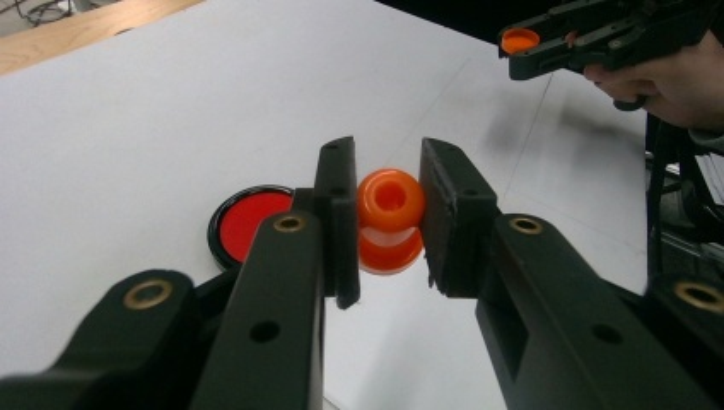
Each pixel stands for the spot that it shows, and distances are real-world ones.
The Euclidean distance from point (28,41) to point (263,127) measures 27.0 centimeters.
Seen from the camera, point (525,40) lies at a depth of 28.6 centimeters.
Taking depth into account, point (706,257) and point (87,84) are 167.2 centimeters apart.
